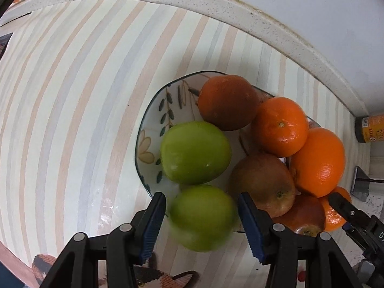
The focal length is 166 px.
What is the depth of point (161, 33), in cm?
16.9
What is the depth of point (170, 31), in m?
0.172
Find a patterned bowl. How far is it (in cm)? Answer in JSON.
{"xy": [156, 119], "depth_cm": 14.6}
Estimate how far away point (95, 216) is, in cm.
14.8
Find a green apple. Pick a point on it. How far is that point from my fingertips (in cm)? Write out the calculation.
Where the fingertips would meet: at (200, 195), depth: about 13.1 cm
Green apple: at (195, 152), depth: about 11.7 cm
Ahead = object depth - fingertip depth = 11.7 - 13.1 = -1.4 cm
Right of the fingertips: about -0.3 cm
Down from the fingertips: about -3.4 cm
Straight-line distance = sqrt(ahead^2 + right^2 + down^2) = sqrt((-1.4)^2 + (-0.3)^2 + (-3.4)^2) = 3.7 cm
